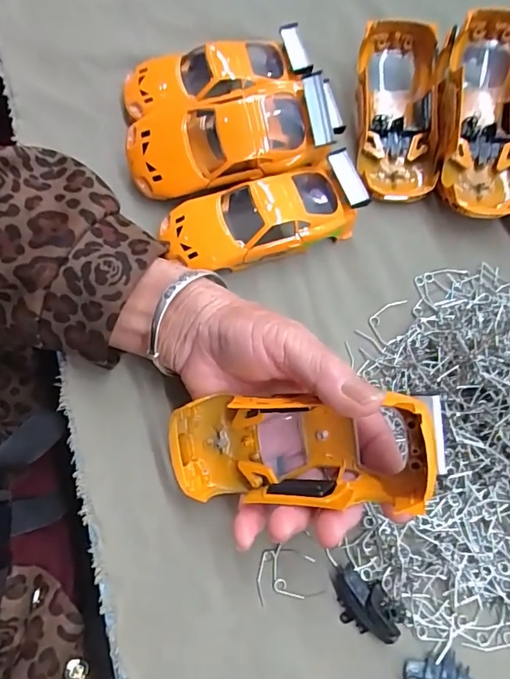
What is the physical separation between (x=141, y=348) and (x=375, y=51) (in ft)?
0.95

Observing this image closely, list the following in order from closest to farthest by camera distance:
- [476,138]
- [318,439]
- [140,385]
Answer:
[318,439], [140,385], [476,138]

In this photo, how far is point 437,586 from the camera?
0.26 metres

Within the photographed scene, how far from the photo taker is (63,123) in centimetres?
36.2

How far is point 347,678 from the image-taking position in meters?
0.24

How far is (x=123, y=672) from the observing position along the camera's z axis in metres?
0.24

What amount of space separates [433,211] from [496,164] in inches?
1.95

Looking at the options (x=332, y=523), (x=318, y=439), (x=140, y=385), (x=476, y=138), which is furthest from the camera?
(x=476, y=138)

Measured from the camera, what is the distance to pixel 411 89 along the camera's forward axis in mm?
366

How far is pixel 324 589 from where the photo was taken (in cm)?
25.6

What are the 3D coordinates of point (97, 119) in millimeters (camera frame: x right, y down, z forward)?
(-116, -163, 362)

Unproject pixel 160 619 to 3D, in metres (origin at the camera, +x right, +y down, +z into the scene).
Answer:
(-0.050, 0.148, 0.253)

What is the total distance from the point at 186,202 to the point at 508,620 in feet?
1.01

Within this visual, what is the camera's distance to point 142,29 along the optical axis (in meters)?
0.41

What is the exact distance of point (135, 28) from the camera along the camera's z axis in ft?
1.34

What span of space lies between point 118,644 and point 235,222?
26.5cm

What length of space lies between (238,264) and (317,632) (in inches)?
8.50

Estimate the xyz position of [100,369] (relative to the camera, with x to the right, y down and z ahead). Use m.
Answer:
(-0.094, 0.019, 0.296)

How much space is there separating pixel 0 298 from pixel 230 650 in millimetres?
226

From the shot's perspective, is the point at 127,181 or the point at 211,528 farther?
the point at 127,181

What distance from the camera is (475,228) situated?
1.107ft

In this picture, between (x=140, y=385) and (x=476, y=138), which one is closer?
(x=140, y=385)

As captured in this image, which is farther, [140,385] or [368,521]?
[140,385]
